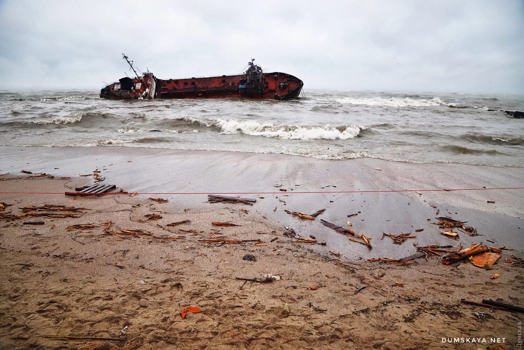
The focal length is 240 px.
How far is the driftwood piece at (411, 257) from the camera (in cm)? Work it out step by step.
Opposite edges: (401, 260), (424, 253)
Real span: about 31.4 cm
Span in the image = sqrt((424 - 401)^2 + (260 - 253)^2) = 24 px
Depth = focal length * real span / span in the image = 240 * 31.4 / 24 = 314.0 cm
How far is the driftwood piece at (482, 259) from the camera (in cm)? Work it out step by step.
Opposite edges: (468, 258), (500, 256)
Real span: about 39.3 cm
Span in the image = sqrt((500 - 468)^2 + (258 - 256)^2) = 32 px
Depth = focal length * real span / span in the image = 240 * 39.3 / 32 = 294.8 cm
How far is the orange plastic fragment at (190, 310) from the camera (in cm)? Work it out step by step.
Opposite edges: (180, 314), (199, 307)
Real span: about 17.5 cm
Span in the image = sqrt((199 - 180)^2 + (314 - 307)^2) = 20 px
Depth = focal length * real span / span in the image = 240 * 17.5 / 20 = 210.0 cm
